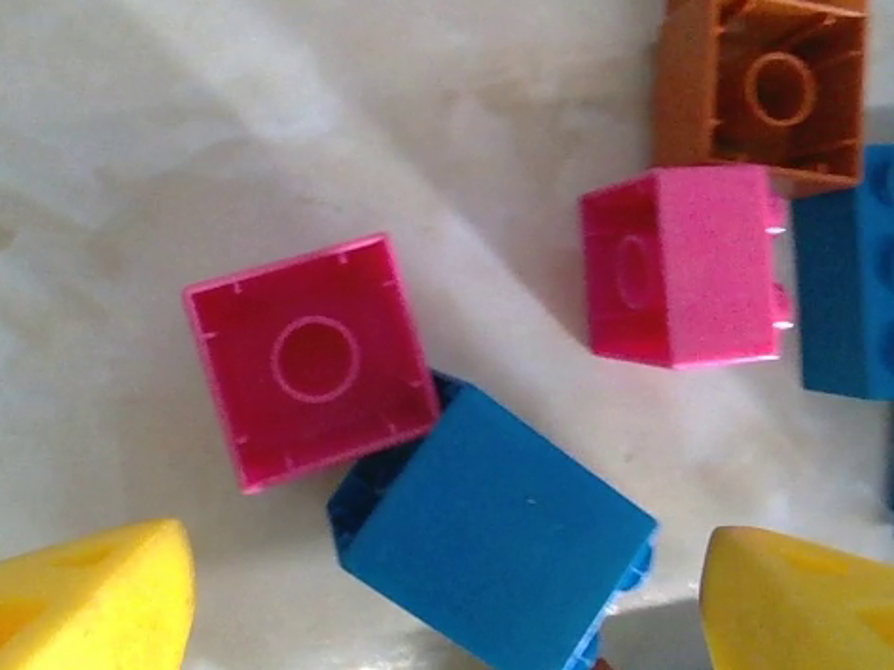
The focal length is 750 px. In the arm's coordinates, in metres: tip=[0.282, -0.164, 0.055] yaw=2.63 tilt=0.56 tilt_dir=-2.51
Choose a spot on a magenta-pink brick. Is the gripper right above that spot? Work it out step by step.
Magenta-pink brick: pixel (679, 237)
Where the gripper would land: (427, 536)
Gap right in the picture ≈ 0.040 m
Gap up in the picture ≈ 0.043 m
Picture right, in the arm's axes = (cos(yaw), sin(yaw)) = (cos(2.63), sin(2.63)) = (-0.872, 0.490)
Picture up, in the arm's axes = (-sin(yaw), cos(yaw)) = (-0.490, -0.872)
Move = gap right × picture right + gap up × picture up = 0.040 × (-0.872, 0.490) + 0.043 × (-0.490, -0.872) = (-0.056, -0.018) m
New position = tip + move = (0.282, -0.164) + (-0.056, -0.018) = (0.226, -0.182) m
Length of the move = √((-0.056)² + (-0.018)²) = 0.059 m
Lined up (within 0.02 m)? 0.059 ≥ 0.02, so no
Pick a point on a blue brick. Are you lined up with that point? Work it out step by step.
Blue brick: pixel (474, 525)
Where the gripper would land: (427, 536)
Gap right in the picture ≈ 0.007 m
Gap up in the picture ≈ 0.002 m
Picture right, in the arm's axes = (cos(yaw), sin(yaw)) = (cos(2.63), sin(2.63)) = (-0.872, 0.490)
Picture up, in the arm's axes = (-sin(yaw), cos(yaw)) = (-0.490, -0.872)
Move = gap right × picture right + gap up × picture up = 0.007 × (-0.872, 0.490) + 0.002 × (-0.490, -0.872) = (-0.007, 0.002) m
New position = tip + move = (0.282, -0.164) + (-0.007, 0.002) = (0.275, -0.162) m
Length of the move = √((-0.007)² + 0.002²) = 0.007 m
Lined up (within 0.02 m)? 0.007 < 0.02, so yes
